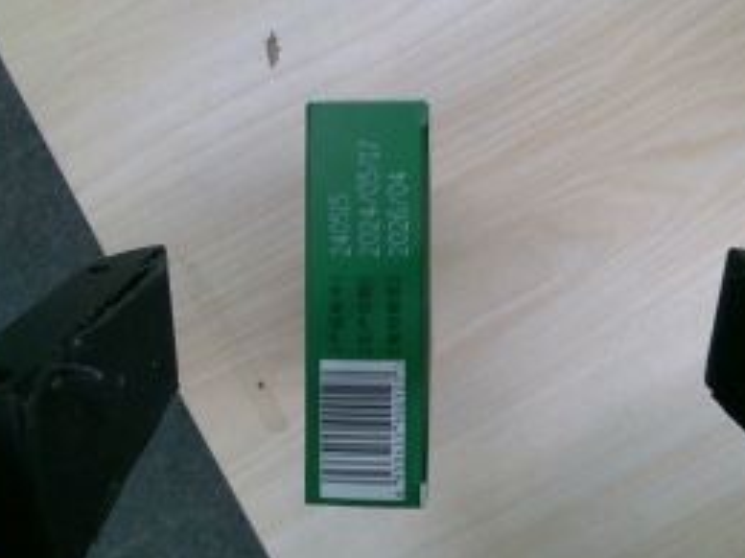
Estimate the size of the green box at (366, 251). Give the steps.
Actual size ≈ 8.9 cm
Edges: (366, 102), (366, 504)
Size in the image = 504 - 102 = 402 px
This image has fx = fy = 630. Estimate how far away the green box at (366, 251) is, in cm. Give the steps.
Distance from the camera = focal length · actual size / size in the image = 630 · 8.9 / 402 = 13.9 cm
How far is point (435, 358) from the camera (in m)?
0.280
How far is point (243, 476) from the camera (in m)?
0.281
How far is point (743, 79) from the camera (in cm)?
28.0
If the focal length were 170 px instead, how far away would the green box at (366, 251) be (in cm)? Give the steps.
Distance from the camera = focal length · actual size / size in the image = 170 · 8.9 / 402 = 3.8 cm
